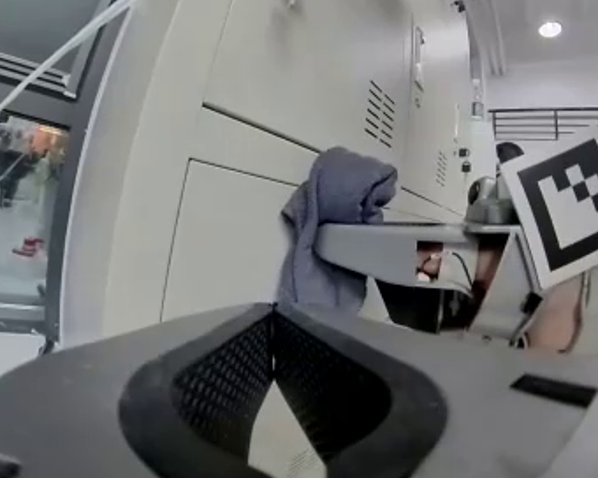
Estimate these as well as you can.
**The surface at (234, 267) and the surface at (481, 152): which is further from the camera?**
surface at (481, 152)

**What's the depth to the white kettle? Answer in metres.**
Not found

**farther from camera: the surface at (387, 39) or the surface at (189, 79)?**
surface at (387, 39)

